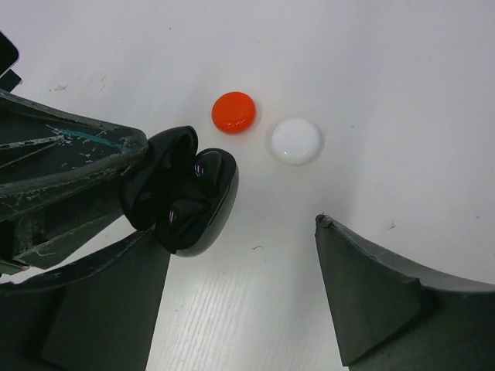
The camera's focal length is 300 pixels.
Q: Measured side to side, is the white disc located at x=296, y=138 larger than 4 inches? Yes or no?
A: no
